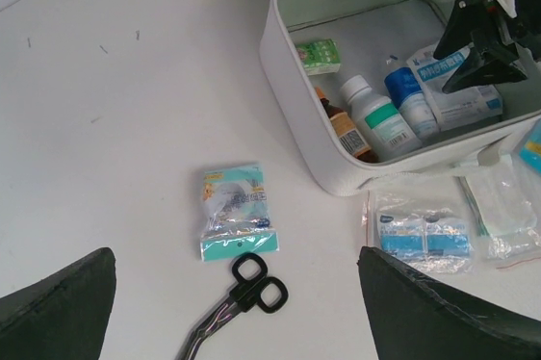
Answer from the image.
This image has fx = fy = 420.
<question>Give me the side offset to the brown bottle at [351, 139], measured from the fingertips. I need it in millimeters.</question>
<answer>For the brown bottle at [351, 139]: 110 mm to the right.</answer>
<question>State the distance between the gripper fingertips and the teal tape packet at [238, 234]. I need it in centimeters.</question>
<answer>My estimate: 26.1 cm.</answer>
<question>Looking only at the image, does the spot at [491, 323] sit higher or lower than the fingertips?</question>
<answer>The spot at [491, 323] is lower in the image.</answer>
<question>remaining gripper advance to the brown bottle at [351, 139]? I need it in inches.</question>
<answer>Approximately 9.1 in.</answer>
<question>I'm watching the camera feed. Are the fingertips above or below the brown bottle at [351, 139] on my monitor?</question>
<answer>The fingertips appear below the brown bottle at [351, 139] in the image.</answer>
